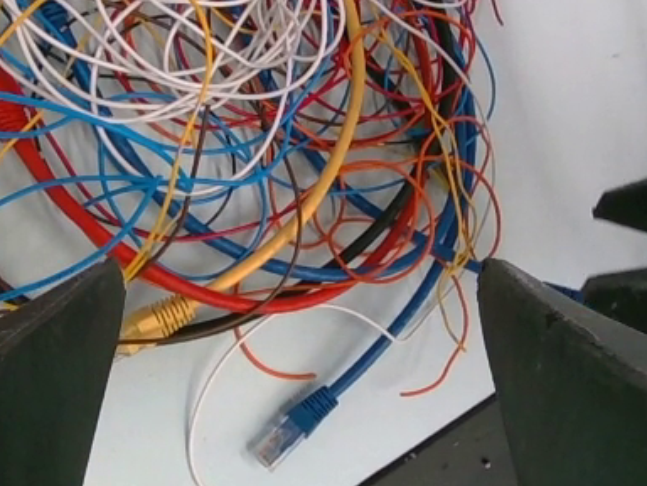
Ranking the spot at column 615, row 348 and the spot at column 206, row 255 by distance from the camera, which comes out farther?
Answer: The spot at column 206, row 255.
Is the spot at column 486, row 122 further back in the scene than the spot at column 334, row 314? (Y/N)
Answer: Y.
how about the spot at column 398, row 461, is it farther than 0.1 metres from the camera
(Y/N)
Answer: Y.
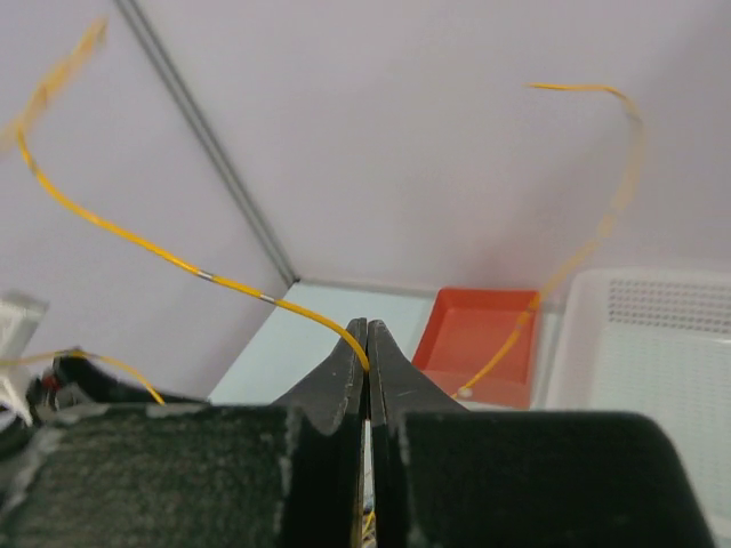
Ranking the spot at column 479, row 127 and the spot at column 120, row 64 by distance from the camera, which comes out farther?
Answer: The spot at column 120, row 64.
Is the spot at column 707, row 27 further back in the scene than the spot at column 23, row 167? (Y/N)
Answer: N.
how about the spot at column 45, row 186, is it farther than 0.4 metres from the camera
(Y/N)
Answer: Y.
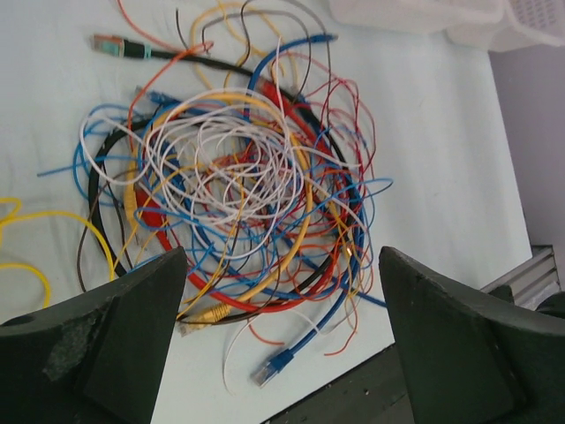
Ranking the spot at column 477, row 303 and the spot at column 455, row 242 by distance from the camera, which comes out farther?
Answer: The spot at column 455, row 242.
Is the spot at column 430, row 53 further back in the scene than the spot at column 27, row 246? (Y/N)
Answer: Y.
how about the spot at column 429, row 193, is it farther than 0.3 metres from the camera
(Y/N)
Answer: Y.
